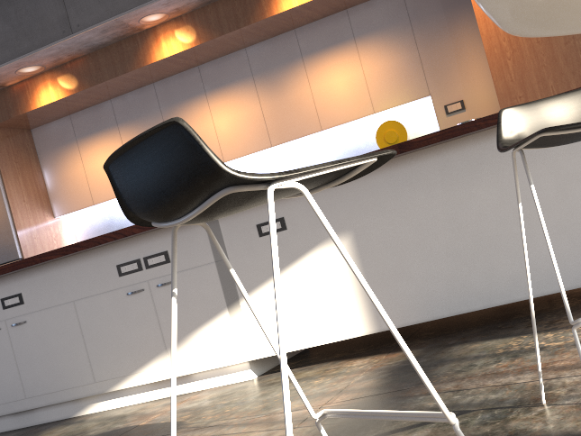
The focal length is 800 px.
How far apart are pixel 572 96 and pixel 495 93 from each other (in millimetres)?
4168

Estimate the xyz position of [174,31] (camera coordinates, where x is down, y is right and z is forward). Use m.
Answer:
(-1.53, -0.95, 6.67)

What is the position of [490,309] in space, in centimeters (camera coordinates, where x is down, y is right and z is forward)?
(52, 113, 443)

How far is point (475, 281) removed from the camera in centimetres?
371

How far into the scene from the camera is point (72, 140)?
25.6 feet

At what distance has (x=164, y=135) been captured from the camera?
3.90 feet

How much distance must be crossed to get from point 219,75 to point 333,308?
368 centimetres

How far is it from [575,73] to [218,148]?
10.4 ft

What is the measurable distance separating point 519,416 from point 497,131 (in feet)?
2.55

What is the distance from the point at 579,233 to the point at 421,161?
800 mm

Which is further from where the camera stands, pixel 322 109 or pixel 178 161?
pixel 322 109

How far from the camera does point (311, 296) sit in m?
4.04

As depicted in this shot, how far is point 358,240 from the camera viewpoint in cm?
392

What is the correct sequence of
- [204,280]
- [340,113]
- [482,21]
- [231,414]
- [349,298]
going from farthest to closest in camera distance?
[340,113] → [482,21] → [204,280] → [349,298] → [231,414]

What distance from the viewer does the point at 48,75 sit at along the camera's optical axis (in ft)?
23.6

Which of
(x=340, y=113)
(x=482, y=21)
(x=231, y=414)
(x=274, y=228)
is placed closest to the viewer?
(x=274, y=228)

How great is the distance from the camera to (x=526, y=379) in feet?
8.33

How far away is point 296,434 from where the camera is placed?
2.67 metres

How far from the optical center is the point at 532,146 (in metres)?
2.02

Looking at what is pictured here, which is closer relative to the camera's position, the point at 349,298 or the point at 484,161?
the point at 484,161

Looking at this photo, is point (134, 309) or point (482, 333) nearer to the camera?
point (482, 333)

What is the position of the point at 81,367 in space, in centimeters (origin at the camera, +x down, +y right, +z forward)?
(86, -120, 463)

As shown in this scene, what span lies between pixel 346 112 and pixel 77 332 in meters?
3.08
